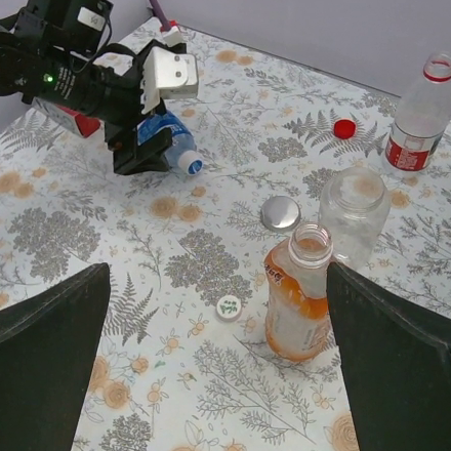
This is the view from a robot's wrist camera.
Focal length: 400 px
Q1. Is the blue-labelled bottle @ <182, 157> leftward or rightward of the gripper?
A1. left

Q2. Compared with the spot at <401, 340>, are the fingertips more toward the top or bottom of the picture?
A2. top

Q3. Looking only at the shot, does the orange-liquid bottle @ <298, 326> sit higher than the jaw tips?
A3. no

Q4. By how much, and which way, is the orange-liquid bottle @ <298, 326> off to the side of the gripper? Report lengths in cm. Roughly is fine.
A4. 7cm right

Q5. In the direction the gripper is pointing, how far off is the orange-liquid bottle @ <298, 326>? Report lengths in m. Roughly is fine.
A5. 0.07m

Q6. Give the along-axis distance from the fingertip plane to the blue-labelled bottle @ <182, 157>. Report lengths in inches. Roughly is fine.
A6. 14in

